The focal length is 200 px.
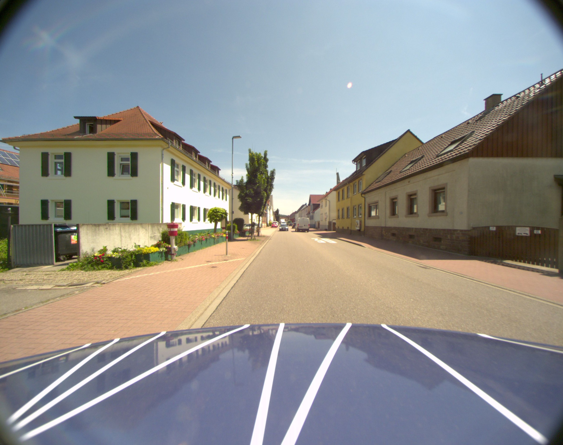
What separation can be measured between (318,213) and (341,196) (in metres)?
24.4

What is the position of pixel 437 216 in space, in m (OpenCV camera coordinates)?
(8.51, -0.43, 10.83)

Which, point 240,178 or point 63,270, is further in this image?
point 240,178

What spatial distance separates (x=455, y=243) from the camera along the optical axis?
981cm

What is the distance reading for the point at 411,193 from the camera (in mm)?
13095

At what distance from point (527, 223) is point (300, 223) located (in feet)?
82.8

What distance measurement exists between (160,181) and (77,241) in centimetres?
932

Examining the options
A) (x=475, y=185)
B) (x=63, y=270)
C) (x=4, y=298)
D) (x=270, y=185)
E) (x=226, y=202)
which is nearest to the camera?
(x=4, y=298)

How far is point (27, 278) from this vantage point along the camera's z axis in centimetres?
604

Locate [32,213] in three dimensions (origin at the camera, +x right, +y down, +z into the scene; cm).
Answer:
(-1922, -82, 1521)

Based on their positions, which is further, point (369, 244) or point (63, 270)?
point (369, 244)

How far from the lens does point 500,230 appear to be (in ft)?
25.5

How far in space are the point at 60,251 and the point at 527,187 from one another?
19649 mm

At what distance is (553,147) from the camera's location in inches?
354

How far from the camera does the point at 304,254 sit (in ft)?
34.3

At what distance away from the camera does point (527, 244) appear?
6.94m

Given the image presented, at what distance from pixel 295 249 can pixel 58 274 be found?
997 cm

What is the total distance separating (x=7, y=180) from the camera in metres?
28.2

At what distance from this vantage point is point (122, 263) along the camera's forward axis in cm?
624

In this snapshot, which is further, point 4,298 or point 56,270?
point 56,270

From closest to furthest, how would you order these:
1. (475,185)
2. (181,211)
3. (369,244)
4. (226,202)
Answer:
1. (475,185)
2. (369,244)
3. (181,211)
4. (226,202)

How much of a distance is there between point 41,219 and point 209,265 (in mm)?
17729

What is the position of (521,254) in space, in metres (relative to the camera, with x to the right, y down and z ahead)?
(8.64, 1.09, 7.16)
